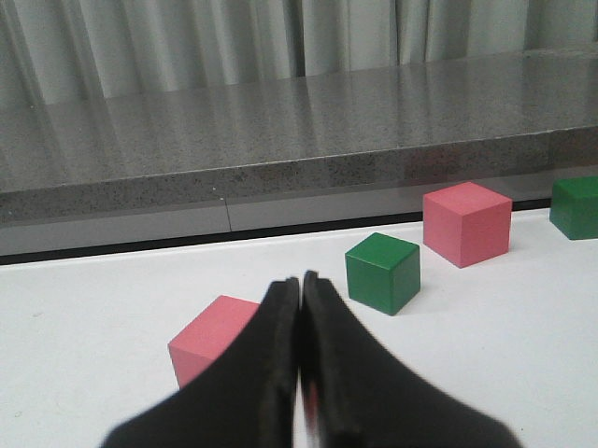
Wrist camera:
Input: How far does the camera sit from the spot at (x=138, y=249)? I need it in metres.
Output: 0.580 metres.
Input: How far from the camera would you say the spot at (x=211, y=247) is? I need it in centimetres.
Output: 55.6 centimetres.
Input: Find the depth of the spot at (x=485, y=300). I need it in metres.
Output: 0.410 metres.
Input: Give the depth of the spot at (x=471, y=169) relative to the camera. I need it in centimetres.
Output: 52.6 centimetres.
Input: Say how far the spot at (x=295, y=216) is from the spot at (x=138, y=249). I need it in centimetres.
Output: 20.3 centimetres.
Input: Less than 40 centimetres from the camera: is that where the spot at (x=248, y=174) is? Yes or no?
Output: No.
